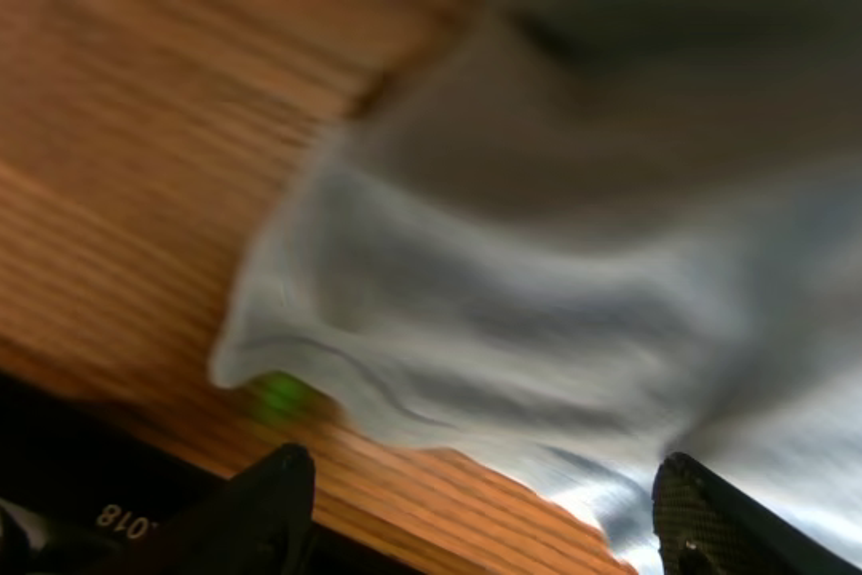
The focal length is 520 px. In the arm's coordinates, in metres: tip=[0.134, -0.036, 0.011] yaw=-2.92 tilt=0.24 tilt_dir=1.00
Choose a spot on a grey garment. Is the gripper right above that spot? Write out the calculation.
Grey garment: at (629, 257)
Where the gripper would land: (499, 395)
Offset right in the image ~ 0.021 m
Offset up in the image ~ 0.036 m
Image right, in the arm's axes = (cos(yaw), sin(yaw)) = (cos(-2.92), sin(-2.92)) = (-0.976, -0.220)
Image up, in the arm's axes = (-sin(yaw), cos(yaw)) = (0.220, -0.976)
Move = offset right * image right + offset up * image up = 0.021 * (-0.976, -0.220) + 0.036 * (0.220, -0.976) = (-0.013, -0.040) m
Goal = tip + move = (0.134, -0.036) + (-0.013, -0.040) = (0.121, -0.076) m
Length of the move = sqrt((-0.013)**2 + (-0.040)**2) = 0.042 m
Lined up (within 0.02 m)? 0.042 >= 0.02, so no
